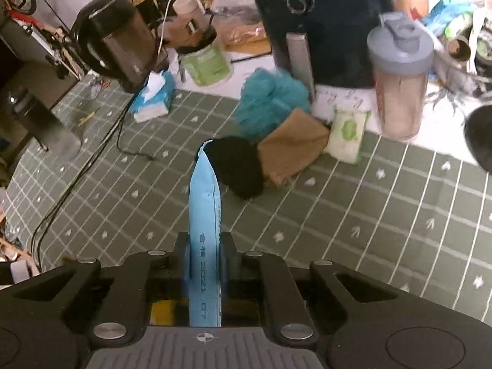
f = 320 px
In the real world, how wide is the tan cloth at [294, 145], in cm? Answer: I'd say 7 centimeters.
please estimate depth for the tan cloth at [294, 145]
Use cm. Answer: About 46 centimeters from the camera.
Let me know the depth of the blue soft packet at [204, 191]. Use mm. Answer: Roughly 142 millimeters from the viewpoint.
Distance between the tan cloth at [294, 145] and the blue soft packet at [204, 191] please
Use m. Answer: 0.35 meters or so.
